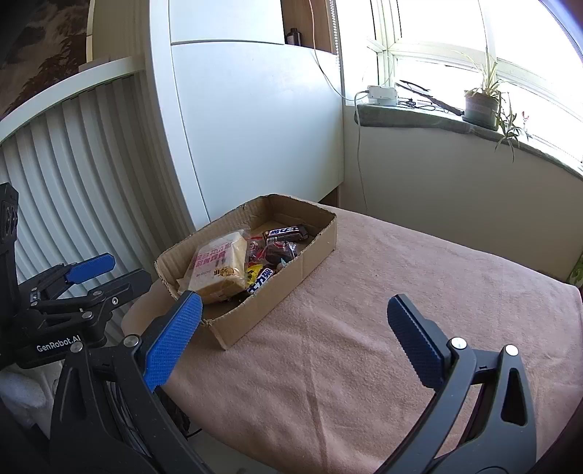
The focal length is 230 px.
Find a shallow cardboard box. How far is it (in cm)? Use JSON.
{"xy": [292, 284], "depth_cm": 27.8}
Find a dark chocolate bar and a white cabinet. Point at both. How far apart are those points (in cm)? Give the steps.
Dark chocolate bar: at (286, 232), depth ≈ 36.4 cm
White cabinet: at (255, 120), depth ≈ 44.1 cm
Difference in the image plane ≈ 25.1 cm
Depth difference = 44.1 − 36.4 = 7.7 cm
Distance = √(difference in the image plane² + depth difference²) = √(25.1² + 7.7²) = 26.3 cm
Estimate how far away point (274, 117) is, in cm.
48.3
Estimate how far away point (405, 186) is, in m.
0.71
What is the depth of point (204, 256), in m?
0.29
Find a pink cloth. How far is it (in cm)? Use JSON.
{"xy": [364, 292], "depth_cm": 28.5}
